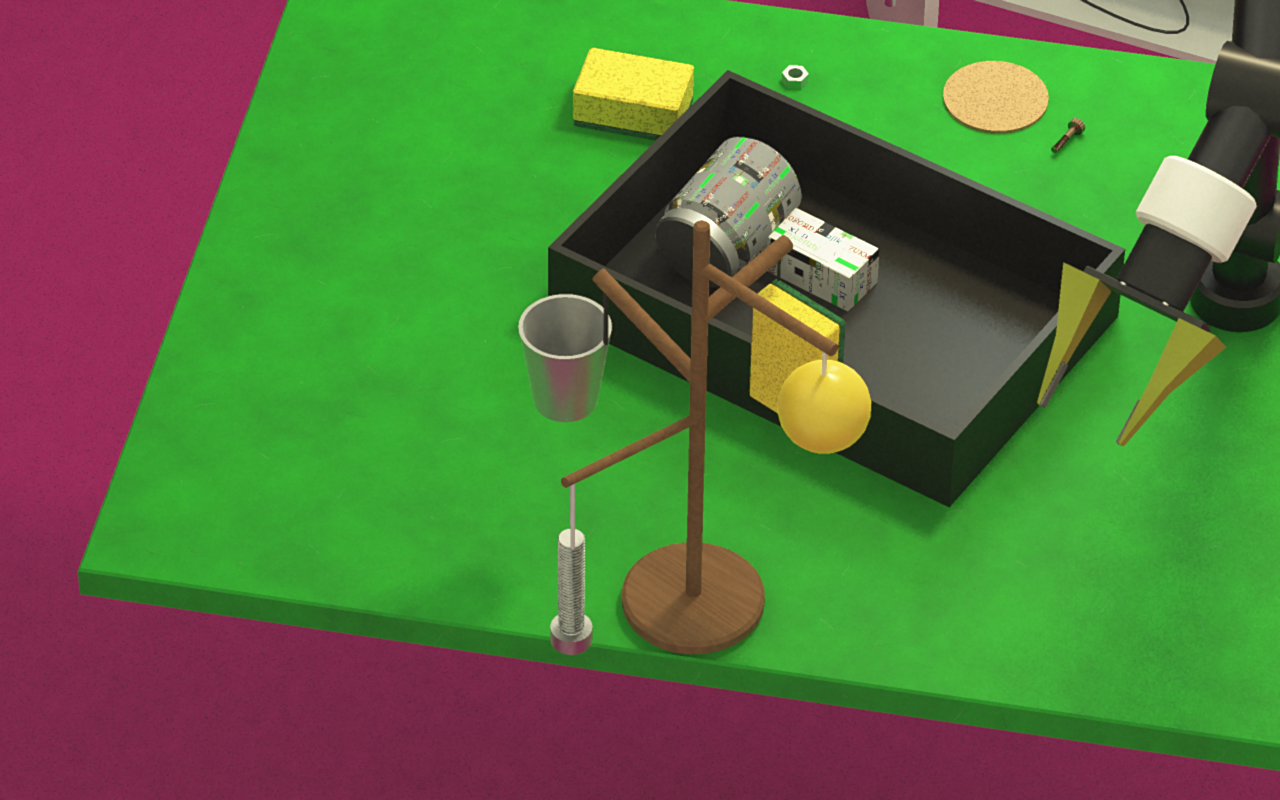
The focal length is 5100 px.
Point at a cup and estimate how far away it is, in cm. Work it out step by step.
Pixel: (564, 355)
Edges: (565, 294), (565, 421)
Span in the image = 421 - 294 = 127 px
Physical span ≈ 9.5 cm
Depth = focal length * physical span / span in the image = 5100 * 9.5 / 127 = 381.5 cm
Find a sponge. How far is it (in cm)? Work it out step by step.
Pixel: (631, 94)
Edges: (575, 85), (690, 105)
Span in the image = sqrt((690 - 575)^2 + (105 - 85)^2) = 117 px
Physical span ≈ 9.8 cm
Depth = focal length * physical span / span in the image = 5100 * 9.8 / 117 = 427.2 cm
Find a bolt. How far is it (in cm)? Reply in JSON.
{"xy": [1073, 130], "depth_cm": 426.1}
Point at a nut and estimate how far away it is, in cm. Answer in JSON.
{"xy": [797, 73], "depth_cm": 431.7}
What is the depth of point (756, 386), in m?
3.783
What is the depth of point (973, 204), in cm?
412.6
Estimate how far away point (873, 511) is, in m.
3.960
